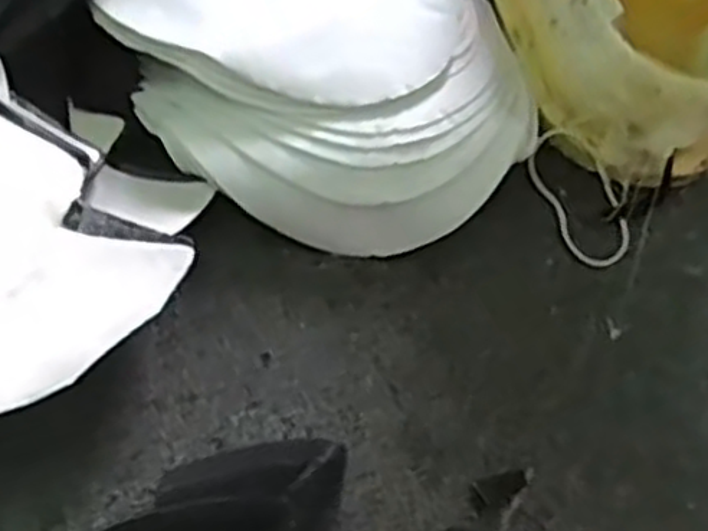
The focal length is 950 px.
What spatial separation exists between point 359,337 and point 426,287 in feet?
0.121

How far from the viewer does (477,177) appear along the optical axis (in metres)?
0.394

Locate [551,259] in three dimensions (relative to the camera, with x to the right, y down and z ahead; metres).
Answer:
(0.080, -0.002, 0.412)

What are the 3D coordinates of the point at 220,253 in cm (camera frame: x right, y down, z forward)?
(-5.4, -0.5, 37.9)

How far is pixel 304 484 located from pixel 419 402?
0.067 metres

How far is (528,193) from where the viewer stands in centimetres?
42.7

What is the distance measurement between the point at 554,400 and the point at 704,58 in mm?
169

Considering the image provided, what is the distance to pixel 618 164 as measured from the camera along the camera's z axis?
42.6 cm

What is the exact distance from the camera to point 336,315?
381 mm

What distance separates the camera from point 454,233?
404 millimetres

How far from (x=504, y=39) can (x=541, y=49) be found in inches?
1.31

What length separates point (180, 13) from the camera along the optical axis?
0.400 meters

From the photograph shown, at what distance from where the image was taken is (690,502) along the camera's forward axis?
0.369m

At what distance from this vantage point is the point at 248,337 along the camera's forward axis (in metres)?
0.368

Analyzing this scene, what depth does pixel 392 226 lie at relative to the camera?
1.281ft

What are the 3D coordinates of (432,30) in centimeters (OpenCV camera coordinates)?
(3.1, -10.0, 41.6)

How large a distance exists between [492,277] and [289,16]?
0.449 ft
